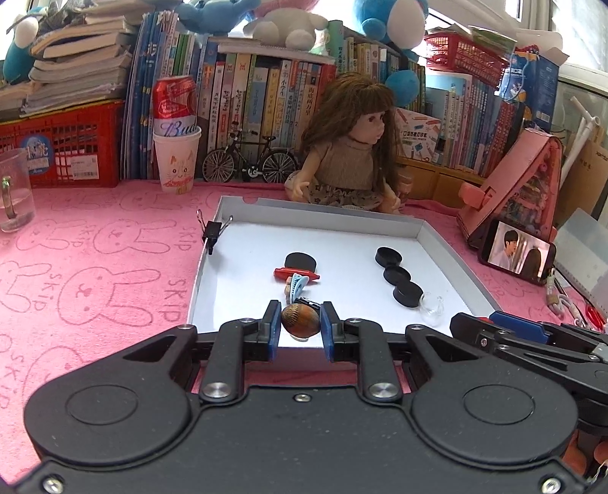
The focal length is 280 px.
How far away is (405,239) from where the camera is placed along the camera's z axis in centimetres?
41.5

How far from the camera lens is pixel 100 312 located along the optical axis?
0.644 ft

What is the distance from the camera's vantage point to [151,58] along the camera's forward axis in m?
0.334

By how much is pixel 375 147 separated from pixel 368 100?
89 millimetres

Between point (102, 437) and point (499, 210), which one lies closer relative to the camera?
point (102, 437)

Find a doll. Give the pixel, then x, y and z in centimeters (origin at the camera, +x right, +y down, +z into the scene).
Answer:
(352, 152), at (7.8, -13.7, 42.8)

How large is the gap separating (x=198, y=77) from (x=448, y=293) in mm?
501

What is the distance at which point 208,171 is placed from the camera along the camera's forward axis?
1.569 ft

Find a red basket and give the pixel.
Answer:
[61,148]

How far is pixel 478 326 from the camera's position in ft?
0.500

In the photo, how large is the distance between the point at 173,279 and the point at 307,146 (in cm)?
29.8

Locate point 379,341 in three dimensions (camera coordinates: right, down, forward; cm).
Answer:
(2.5, 3.3, 8.7)

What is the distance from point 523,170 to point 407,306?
12.73 inches

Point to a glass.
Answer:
(13, 194)

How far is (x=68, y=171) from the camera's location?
1.211 feet

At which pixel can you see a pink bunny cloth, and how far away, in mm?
(95,266), 240 mm

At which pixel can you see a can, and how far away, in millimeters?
(175, 104), 336 millimeters

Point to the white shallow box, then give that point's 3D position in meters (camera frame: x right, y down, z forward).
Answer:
(243,207), at (-0.077, -0.042, 0.365)

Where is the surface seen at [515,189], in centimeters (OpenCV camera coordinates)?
(35.4, -8.5, 36.9)

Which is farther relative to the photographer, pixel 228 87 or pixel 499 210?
pixel 228 87

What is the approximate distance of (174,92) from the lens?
0.328 metres

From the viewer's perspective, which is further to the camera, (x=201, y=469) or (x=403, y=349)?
(x=403, y=349)

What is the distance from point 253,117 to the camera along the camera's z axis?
1.582ft
